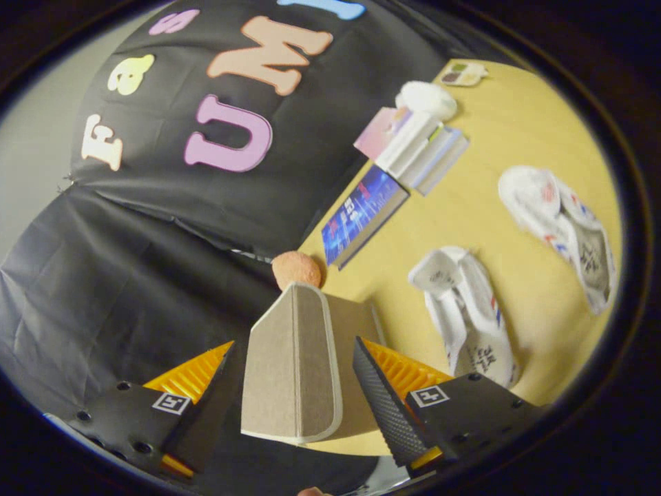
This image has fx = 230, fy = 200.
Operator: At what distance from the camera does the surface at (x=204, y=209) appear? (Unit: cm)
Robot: 81.9
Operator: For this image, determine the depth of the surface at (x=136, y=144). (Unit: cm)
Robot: 55.4
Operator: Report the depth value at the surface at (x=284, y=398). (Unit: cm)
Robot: 18.8
